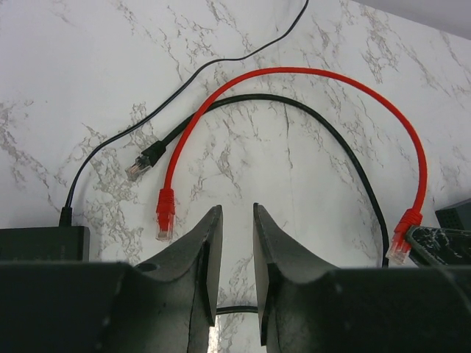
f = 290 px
* **the red plug located at (165, 205) camera distance:** 23.6 centimetres.
* **the red plug located at (165, 205) left or right of hand:** Left.
